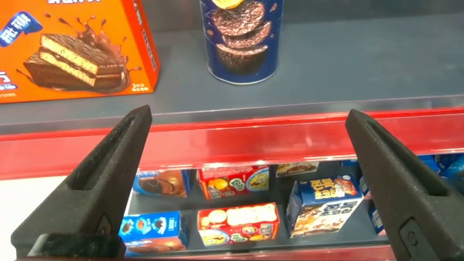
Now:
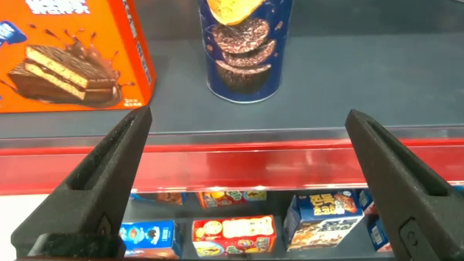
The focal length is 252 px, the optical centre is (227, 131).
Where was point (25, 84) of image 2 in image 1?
[39, 72]
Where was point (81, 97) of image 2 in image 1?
[92, 83]
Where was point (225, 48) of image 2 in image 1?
[224, 32]
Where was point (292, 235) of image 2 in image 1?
[295, 220]
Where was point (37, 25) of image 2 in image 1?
[51, 14]
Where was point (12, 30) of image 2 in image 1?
[29, 20]
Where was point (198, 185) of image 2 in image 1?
[201, 161]
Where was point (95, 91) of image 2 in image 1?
[105, 77]
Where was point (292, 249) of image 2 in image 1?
[296, 235]
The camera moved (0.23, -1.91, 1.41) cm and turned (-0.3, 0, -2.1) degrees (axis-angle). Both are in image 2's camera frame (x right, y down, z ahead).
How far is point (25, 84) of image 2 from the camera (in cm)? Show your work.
In image 1: (39, 72)
Lens distortion: small
With the camera's turn undone = (39, 72) rotated by (0.3, 0, 2.1) degrees = (41, 64)
Shift in y = 64 - 84 = -20 px
Pixels from centre = 64 - 131 = -67 px
Depth = (focal length · move down - pixels from centre · move ahead) / shift = (252 · (-1.91) - (-67) · 1.41) / (-20) = (-481.32 - (-94.47)) / (-20) = -386.85 / (-20) = 19.3 cm
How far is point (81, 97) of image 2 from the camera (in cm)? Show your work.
In image 1: (92, 83)
Lens distortion: small
With the camera's turn undone = (92, 83) rotated by (0.3, 0, 2.1) degrees = (94, 77)
Shift in y = 77 - 97 = -20 px
Pixels from centre = 77 - 131 = -54 px
Depth = (focal length · move down - pixels from centre · move ahead) / shift = (252 · (-1.91) - (-54) · 1.41) / (-20) = (-481.32 - (-76.14)) / (-20) = -405.18 / (-20) = 20.3 cm
